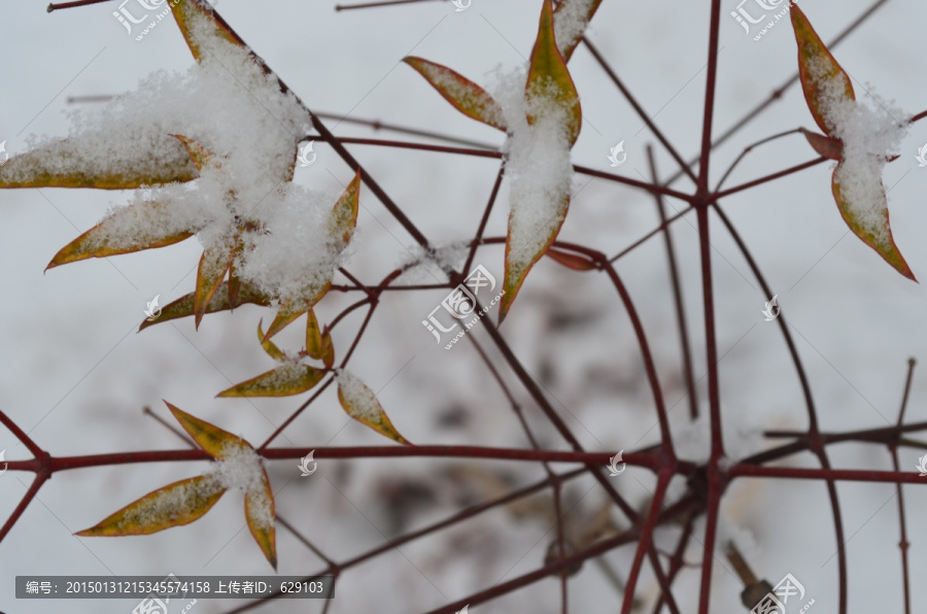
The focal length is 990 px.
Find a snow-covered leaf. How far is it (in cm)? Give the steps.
Position in the image: (162, 509)
Endpoints: (75, 534), (224, 487)
Apparent span = sqrt((224 - 75)^2 + (534 - 487)^2) = 156 px
True span ≈ 3.7 cm
Depth = focal length * true span / apparent span = 990 * 3.7 / 156 = 23.5 cm
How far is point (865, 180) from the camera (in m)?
0.224
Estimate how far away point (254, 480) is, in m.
0.238
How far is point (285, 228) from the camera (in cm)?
22.1
